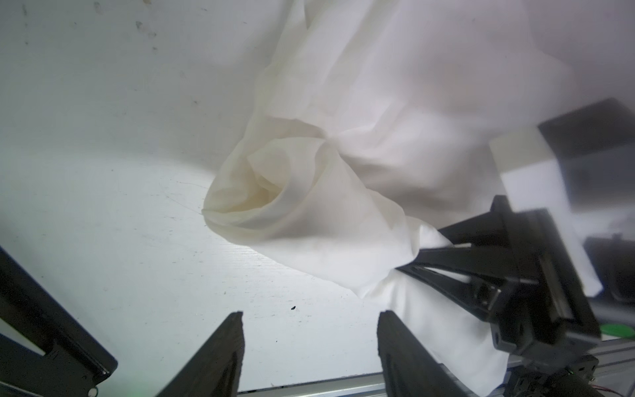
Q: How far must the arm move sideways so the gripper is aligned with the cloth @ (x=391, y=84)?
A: right 6.2 cm
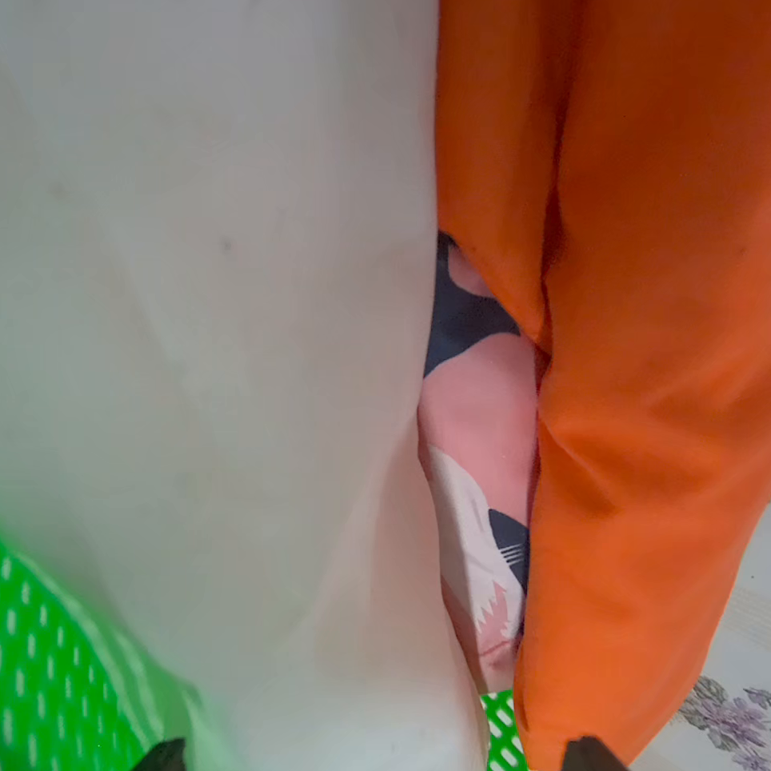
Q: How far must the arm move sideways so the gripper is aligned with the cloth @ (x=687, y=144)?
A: right 5.7 cm
